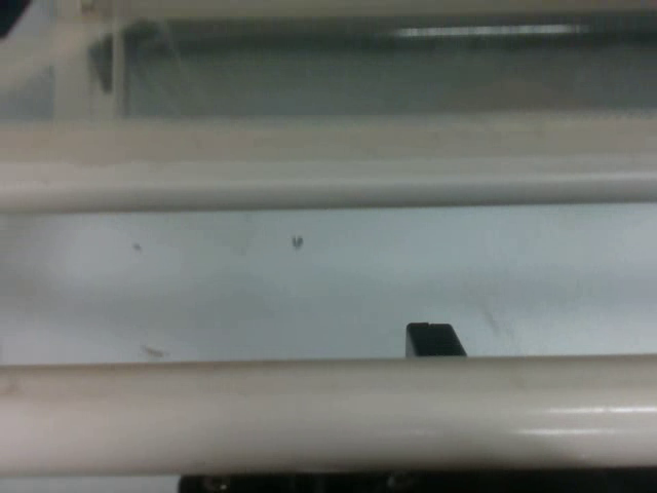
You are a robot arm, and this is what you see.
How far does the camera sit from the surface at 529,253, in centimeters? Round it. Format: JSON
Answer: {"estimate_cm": 27}
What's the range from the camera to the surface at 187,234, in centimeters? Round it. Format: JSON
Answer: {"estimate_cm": 28}
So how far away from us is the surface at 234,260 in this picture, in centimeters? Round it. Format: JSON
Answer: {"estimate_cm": 27}
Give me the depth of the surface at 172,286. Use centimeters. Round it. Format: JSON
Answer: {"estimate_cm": 27}
